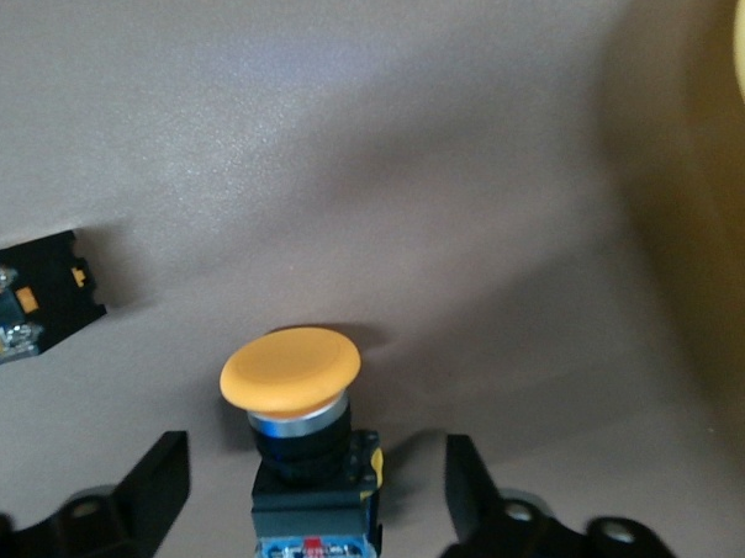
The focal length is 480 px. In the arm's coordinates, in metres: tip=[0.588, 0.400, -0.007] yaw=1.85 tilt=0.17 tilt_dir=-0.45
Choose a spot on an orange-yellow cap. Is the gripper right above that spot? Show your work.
Orange-yellow cap: pixel (290, 371)
Where the gripper would land: (322, 448)
Offset right in the image ≈ -0.003 m
Offset up in the image ≈ 0.041 m
Image right, in the arm's axes = (cos(yaw), sin(yaw)) = (cos(1.85), sin(1.85)) = (-0.276, 0.961)
Image up, in the arm's axes = (-sin(yaw), cos(yaw)) = (-0.961, -0.276)
Move = offset right * image right + offset up * image up = -0.003 * (-0.276, 0.961) + 0.041 * (-0.961, -0.276) = (-0.039, -0.014) m
Target = tip + move = (0.588, 0.400) + (-0.039, -0.014) = (0.549, 0.386) m
Length of the move = sqrt((-0.039)^2 + (-0.014)^2) = 0.041 m
Lined up (within 0.02 m)? 0.041 >= 0.02, so no
